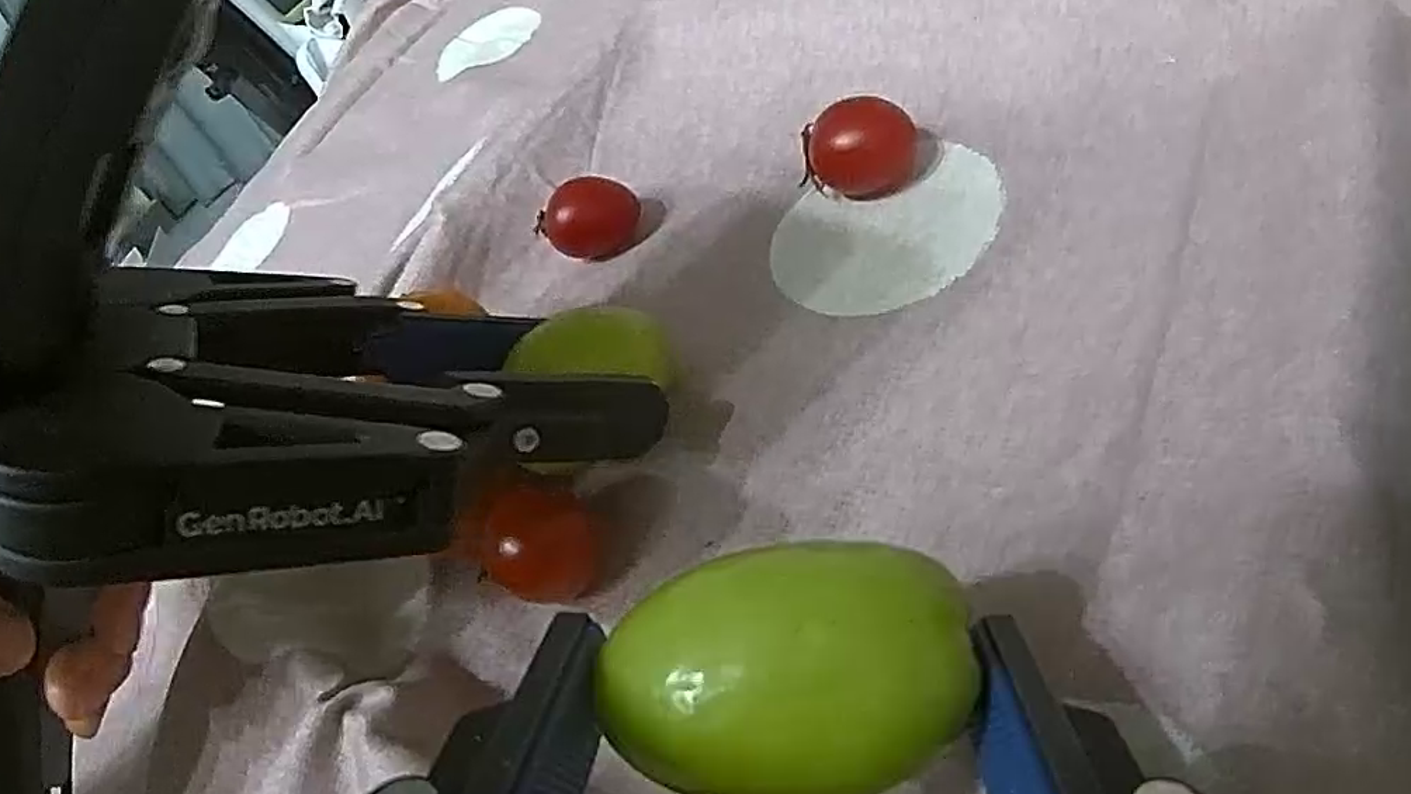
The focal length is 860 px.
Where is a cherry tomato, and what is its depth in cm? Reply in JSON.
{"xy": [862, 149], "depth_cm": 23.4}
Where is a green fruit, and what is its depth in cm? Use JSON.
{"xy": [776, 676], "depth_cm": 9.7}
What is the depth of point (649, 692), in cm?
10.1
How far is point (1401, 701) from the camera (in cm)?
10.0
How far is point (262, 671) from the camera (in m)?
0.173
